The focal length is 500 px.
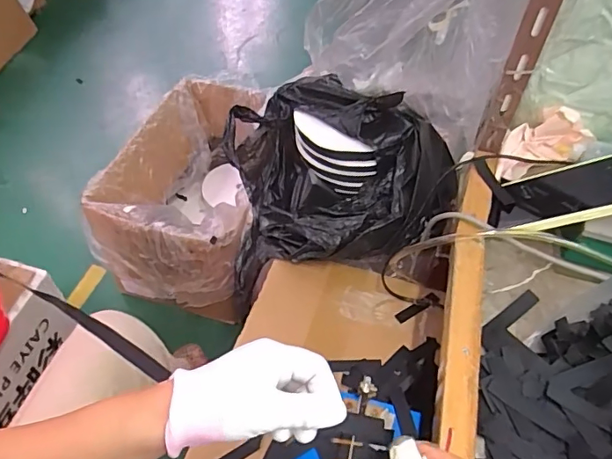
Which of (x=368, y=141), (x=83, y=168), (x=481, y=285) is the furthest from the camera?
(x=83, y=168)

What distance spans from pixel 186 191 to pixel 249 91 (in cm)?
31.4

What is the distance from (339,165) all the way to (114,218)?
0.497 m

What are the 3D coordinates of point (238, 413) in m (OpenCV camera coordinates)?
(-0.045, 0.124, 0.338)

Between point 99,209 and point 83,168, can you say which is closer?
point 99,209

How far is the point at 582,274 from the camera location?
0.518 meters

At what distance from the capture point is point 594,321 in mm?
482

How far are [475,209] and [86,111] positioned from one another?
1716 millimetres

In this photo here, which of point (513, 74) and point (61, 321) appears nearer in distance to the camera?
point (513, 74)

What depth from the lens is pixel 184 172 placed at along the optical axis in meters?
1.302

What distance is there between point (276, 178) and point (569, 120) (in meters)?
0.444

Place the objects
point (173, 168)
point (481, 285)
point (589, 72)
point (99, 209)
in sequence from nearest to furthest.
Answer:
1. point (481, 285)
2. point (589, 72)
3. point (99, 209)
4. point (173, 168)

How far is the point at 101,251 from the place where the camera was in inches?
43.87

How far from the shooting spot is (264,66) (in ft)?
6.699

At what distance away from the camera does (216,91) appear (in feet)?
4.241

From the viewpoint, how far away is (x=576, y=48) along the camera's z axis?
0.553 m

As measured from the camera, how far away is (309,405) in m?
0.348

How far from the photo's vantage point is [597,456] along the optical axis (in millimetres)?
391

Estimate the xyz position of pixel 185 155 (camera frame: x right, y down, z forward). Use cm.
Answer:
(-30.9, -19.0, 128.3)

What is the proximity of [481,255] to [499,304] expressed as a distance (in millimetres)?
51

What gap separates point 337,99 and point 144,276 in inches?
23.43

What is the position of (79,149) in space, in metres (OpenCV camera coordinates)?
(-0.792, -0.281, 1.757)

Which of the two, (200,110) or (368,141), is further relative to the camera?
(200,110)
